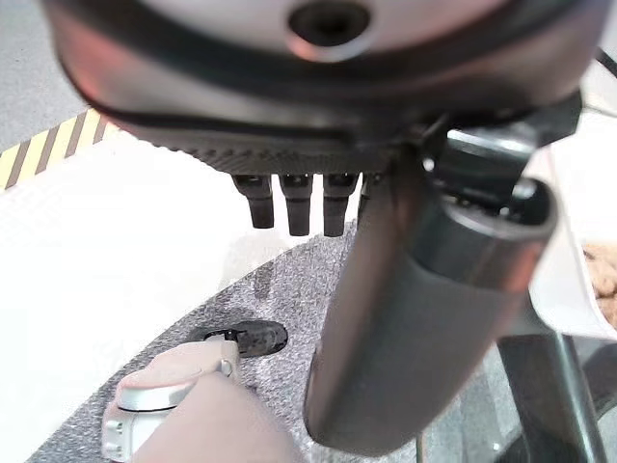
<question>Could you estimate how far the point at (116, 229) is from the camera? Use a full sentence.</question>
<answer>Measured from the camera, the point at (116, 229) is 592 mm away.</answer>
<question>I want to know how far the point at (535, 193) is from the camera. Use a full sentence.</question>
<answer>Judging by eye, the point at (535, 193) is 54 mm from the camera.</answer>
<question>I'd like the distance from the camera to the point at (324, 312). Answer in a sentence.</question>
<answer>The distance from the camera to the point at (324, 312) comes out to 645 mm.</answer>
<question>farther from camera: the point at (345, 422) or the point at (174, 277)? Use a full sentence.</question>
<answer>Depth comparison of the point at (345, 422) and the point at (174, 277): the farther is the point at (174, 277).</answer>
<question>From where this photo was taken, how far away is the point at (131, 307)? Use a full sentence.</question>
<answer>The distance between the lens and the point at (131, 307) is 567 mm.</answer>
